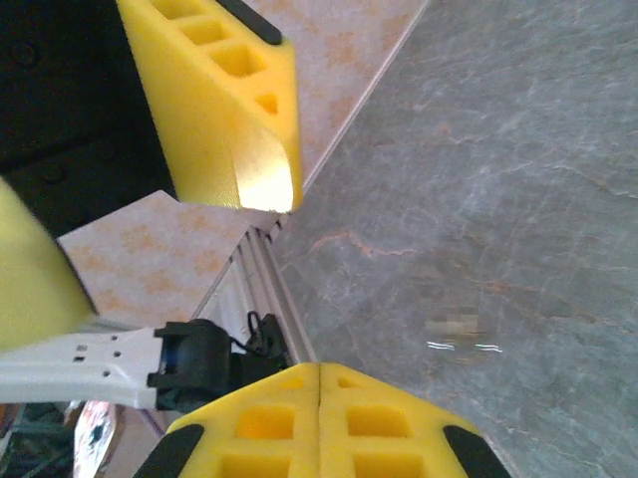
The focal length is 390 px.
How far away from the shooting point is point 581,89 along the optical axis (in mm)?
294

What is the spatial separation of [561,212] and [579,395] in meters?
0.12

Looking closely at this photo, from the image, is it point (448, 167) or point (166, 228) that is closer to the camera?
point (448, 167)

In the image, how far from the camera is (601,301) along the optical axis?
0.772 ft

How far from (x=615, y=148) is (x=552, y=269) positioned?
91mm

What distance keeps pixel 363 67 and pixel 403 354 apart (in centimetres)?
45.9

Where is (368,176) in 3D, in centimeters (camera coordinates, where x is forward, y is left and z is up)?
(47.1, -5.5, 7.1)

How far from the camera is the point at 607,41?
0.29m

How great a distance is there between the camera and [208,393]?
364mm

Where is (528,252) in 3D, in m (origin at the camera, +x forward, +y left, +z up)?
(0.282, -0.150, -0.012)

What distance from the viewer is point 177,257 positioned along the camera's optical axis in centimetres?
68.2

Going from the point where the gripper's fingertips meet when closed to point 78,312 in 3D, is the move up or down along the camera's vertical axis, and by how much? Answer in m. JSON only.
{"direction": "up", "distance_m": 0.024}

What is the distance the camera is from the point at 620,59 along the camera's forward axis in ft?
0.92

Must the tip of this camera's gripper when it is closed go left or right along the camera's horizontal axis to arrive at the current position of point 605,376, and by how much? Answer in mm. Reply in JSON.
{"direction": "right", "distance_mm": 161}

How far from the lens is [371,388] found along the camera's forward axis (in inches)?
3.01

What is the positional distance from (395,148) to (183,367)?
1.047ft

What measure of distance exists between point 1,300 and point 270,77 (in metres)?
0.06

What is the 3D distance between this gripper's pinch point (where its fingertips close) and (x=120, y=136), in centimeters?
9.5

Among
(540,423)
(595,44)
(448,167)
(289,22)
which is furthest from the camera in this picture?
(289,22)

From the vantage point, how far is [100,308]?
680 mm

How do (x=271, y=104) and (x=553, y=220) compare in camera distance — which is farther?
(x=553, y=220)

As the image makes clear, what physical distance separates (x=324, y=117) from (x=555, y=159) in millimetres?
408

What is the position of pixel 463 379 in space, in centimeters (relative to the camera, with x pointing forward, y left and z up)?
(28.7, -10.4, -10.7)

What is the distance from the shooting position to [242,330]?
579mm

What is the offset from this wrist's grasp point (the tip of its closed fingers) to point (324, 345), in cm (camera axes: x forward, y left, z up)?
(33.0, -0.1, -8.4)

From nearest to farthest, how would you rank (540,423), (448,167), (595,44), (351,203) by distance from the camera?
(540,423) < (595,44) < (448,167) < (351,203)

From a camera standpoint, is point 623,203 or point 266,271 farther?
point 266,271
